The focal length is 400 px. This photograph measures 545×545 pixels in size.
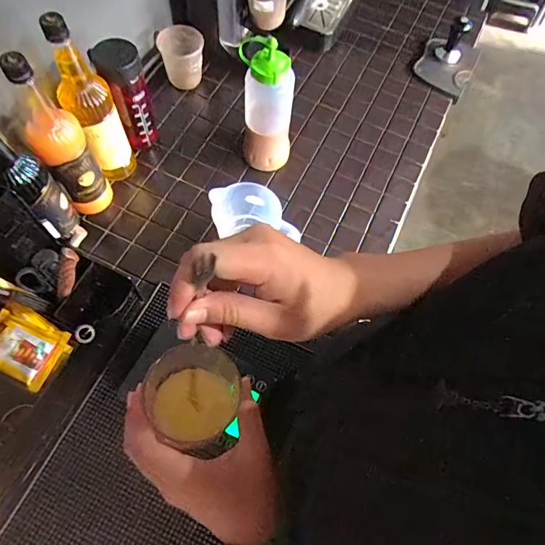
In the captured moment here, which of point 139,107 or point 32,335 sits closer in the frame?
point 32,335

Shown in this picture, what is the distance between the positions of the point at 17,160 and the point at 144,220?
0.744ft

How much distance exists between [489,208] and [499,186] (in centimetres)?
14.1

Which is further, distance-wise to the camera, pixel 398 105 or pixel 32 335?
pixel 398 105

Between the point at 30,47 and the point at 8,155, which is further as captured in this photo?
the point at 30,47

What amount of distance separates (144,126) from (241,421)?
23.56 inches

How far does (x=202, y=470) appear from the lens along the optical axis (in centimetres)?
30.7

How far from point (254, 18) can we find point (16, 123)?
0.487m

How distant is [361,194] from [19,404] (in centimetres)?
64.0

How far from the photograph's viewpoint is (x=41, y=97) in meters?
0.528

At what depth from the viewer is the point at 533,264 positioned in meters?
0.325

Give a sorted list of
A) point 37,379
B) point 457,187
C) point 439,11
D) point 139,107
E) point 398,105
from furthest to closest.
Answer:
1. point 457,187
2. point 439,11
3. point 398,105
4. point 139,107
5. point 37,379

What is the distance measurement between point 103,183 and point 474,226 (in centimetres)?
162.0

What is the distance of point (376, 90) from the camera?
89.3 centimetres

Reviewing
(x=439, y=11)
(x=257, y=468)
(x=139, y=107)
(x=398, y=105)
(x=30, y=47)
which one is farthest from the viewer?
(x=439, y=11)

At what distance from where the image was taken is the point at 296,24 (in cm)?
88.1

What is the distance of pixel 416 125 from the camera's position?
2.808 feet

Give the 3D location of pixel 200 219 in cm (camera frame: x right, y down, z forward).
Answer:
(-13.1, -9.7, 73.3)

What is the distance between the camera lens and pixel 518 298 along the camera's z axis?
13.18 inches

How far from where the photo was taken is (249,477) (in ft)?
1.028

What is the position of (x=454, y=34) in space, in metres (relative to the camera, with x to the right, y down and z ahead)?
(0.410, -0.537, 0.909)

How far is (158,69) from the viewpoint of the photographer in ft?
2.639

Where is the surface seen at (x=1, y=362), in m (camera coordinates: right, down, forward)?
(-0.339, 0.112, 0.503)
